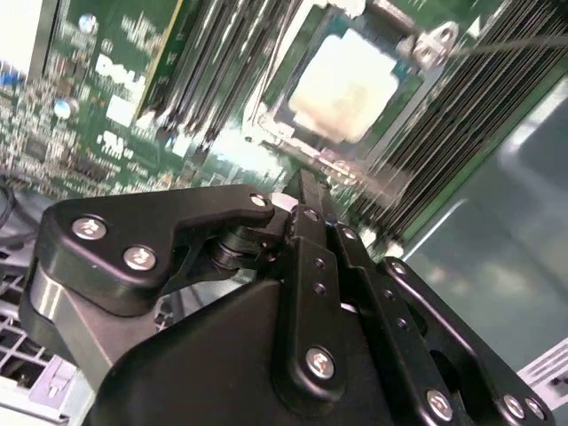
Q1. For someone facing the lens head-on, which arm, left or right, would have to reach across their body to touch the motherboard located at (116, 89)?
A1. left

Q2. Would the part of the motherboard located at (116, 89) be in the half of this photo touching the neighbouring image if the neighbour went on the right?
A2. no

